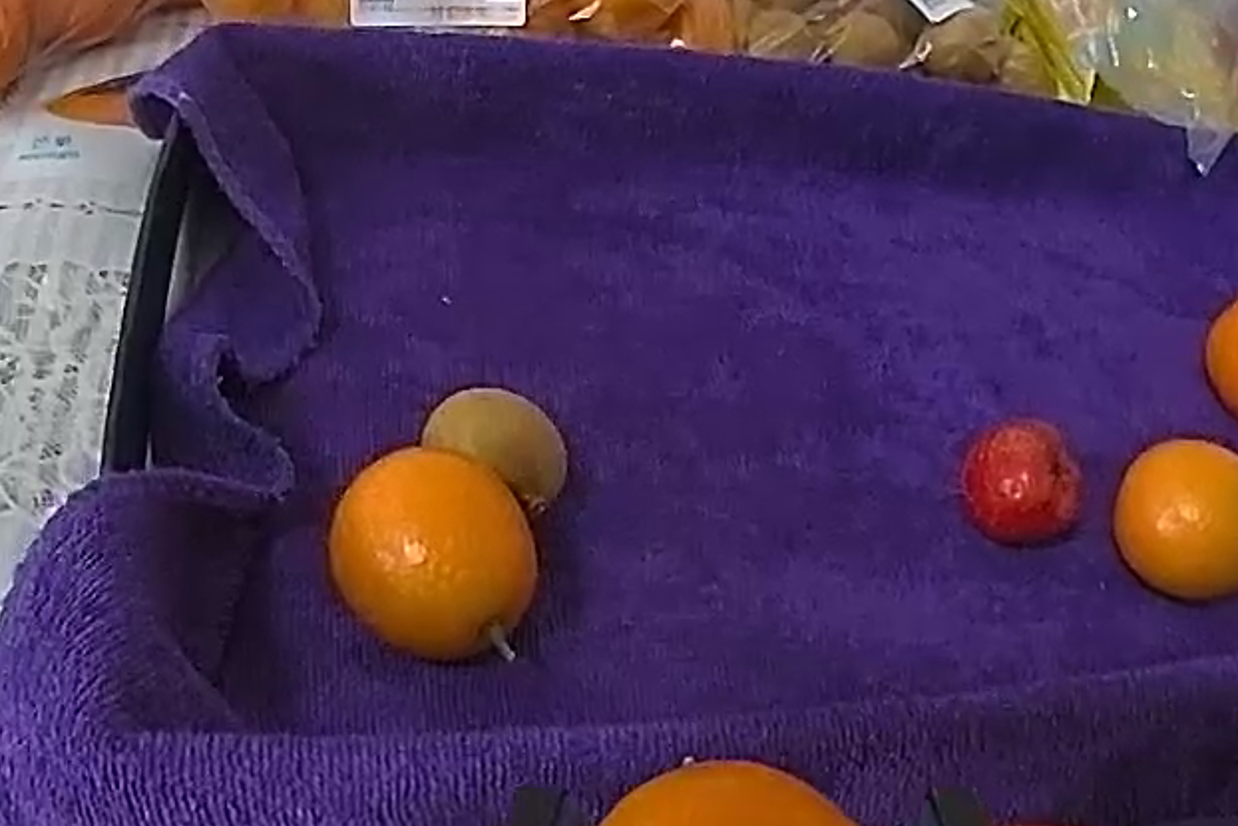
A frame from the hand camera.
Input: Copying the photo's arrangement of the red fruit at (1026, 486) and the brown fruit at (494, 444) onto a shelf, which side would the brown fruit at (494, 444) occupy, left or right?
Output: left
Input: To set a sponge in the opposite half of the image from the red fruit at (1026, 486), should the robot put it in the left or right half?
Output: left
